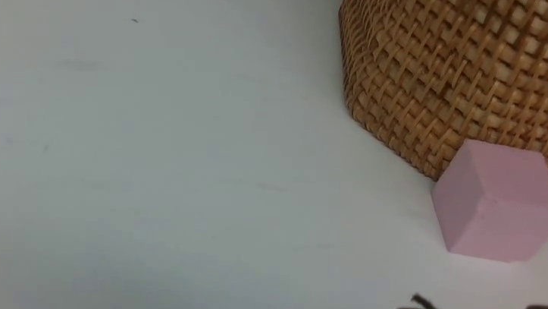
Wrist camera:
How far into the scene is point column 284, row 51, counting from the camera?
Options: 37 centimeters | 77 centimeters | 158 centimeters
37 centimeters
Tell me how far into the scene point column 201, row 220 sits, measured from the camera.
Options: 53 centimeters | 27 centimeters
27 centimeters
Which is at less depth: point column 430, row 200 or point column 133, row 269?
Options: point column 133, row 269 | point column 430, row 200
point column 133, row 269
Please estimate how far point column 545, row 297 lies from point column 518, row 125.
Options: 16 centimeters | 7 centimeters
7 centimeters
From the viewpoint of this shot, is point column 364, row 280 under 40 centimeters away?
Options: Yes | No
Yes
